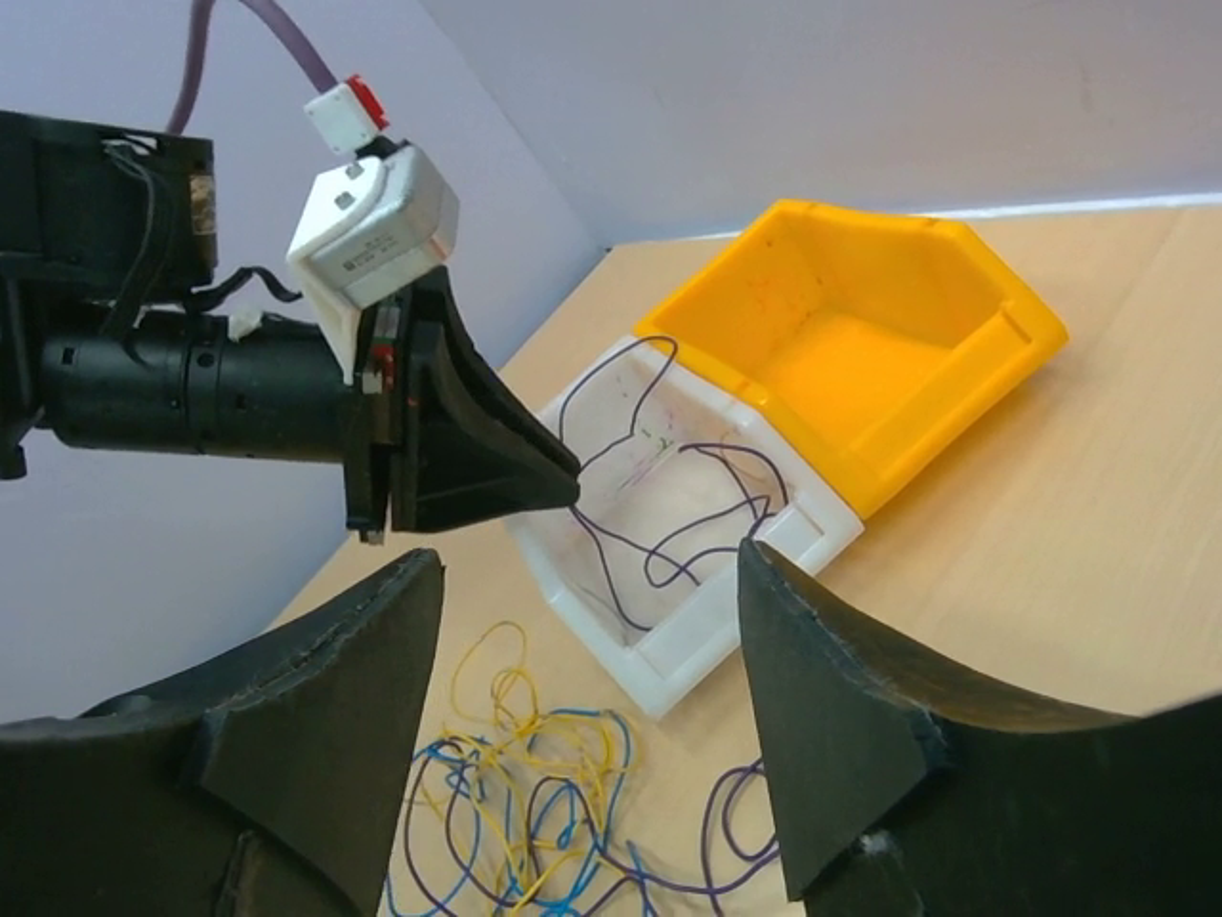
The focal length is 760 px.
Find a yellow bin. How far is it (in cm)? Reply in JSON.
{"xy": [871, 333], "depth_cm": 43.1}
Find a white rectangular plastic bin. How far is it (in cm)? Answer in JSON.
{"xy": [652, 486], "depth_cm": 45.6}
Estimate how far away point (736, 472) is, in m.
0.411
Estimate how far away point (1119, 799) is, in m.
0.042
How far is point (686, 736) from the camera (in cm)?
32.7
